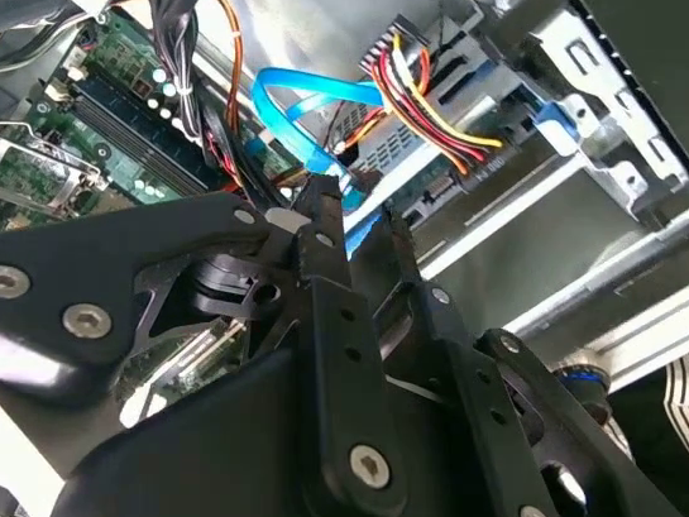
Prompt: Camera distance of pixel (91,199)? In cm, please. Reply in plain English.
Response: From the lens, pixel (91,199) is about 34 centimetres away.

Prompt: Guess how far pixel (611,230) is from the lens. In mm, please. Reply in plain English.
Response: Along the camera's viewing axis, pixel (611,230) is 231 millimetres out.

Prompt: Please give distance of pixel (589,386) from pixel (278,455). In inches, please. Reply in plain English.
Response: The distance of pixel (589,386) from pixel (278,455) is about 18 inches.

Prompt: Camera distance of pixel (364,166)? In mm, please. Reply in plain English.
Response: The depth of pixel (364,166) is 236 millimetres.

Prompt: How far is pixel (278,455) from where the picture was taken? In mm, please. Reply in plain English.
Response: Along the camera's viewing axis, pixel (278,455) is 66 millimetres out.

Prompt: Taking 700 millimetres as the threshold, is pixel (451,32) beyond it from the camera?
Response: No.

